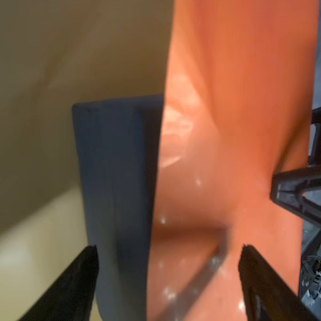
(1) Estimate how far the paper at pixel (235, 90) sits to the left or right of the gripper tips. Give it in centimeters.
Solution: For the paper at pixel (235, 90): 2.3 cm to the right.
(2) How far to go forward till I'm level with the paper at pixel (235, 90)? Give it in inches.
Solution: The paper at pixel (235, 90): 0.5 in.
